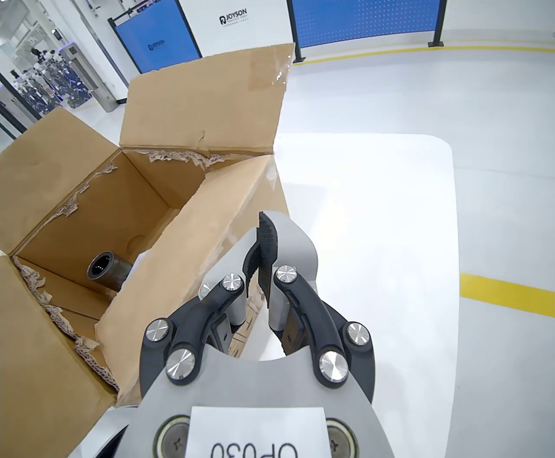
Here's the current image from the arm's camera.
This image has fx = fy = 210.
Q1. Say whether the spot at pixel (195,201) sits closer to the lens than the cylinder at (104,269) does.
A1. Yes

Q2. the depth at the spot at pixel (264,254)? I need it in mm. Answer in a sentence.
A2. The camera is separated from the spot at pixel (264,254) by 110 millimeters.

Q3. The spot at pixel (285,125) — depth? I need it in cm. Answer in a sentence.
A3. The spot at pixel (285,125) lies at roughly 175.0 centimeters from the camera.

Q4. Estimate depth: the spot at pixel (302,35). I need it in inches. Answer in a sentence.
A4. Relative to the camera, the spot at pixel (302,35) sits at a depth of 86.6 inches.

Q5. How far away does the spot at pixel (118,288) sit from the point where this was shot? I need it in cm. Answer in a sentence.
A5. In this image, the depth of the spot at pixel (118,288) is roughly 33.6 centimeters.

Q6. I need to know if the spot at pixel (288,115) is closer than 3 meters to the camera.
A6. Yes

